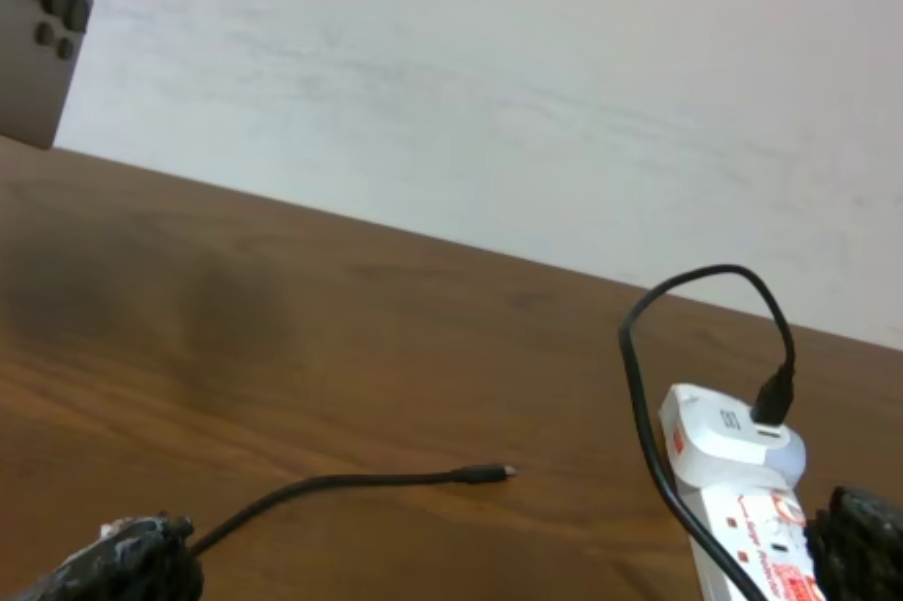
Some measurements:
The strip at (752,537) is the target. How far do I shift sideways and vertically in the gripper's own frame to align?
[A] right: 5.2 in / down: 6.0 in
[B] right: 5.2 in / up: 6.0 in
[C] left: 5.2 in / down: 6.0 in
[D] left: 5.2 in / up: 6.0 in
A
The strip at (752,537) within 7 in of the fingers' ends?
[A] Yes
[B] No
B
